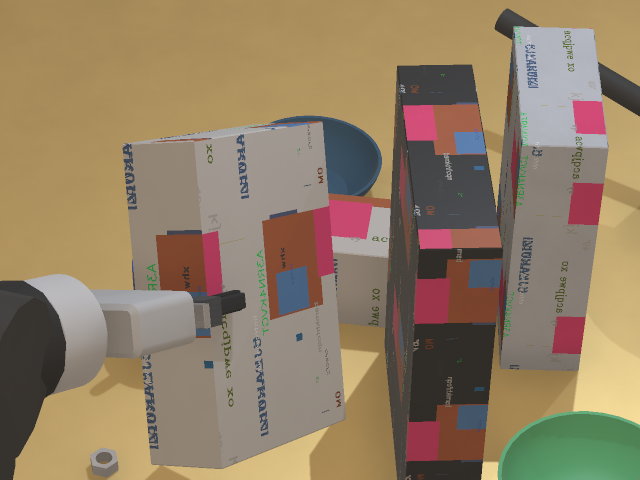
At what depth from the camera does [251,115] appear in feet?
5.94

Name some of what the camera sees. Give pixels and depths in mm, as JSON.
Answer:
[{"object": "nut", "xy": [101, 457], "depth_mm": 1481}]

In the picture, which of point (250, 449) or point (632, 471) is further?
point (632, 471)

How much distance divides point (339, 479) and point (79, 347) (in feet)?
1.21

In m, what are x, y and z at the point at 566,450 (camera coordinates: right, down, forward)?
(0.185, 0.158, 1.477)

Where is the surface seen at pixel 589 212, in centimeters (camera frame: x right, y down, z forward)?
(19.9, -2.0, 145.4)

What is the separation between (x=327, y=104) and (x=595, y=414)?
478 millimetres

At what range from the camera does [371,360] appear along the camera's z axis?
1569mm

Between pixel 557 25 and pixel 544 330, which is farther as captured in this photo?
pixel 557 25

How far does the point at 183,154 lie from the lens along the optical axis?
125.1 cm

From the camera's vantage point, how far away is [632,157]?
176.9 cm

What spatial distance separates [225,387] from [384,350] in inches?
12.84

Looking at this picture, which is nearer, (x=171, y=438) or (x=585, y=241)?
(x=171, y=438)

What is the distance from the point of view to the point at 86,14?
6.333 ft

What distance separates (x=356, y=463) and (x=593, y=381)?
8.20 inches

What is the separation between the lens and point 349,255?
5.089ft

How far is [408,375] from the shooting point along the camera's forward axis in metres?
1.35

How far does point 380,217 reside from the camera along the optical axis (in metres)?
1.58
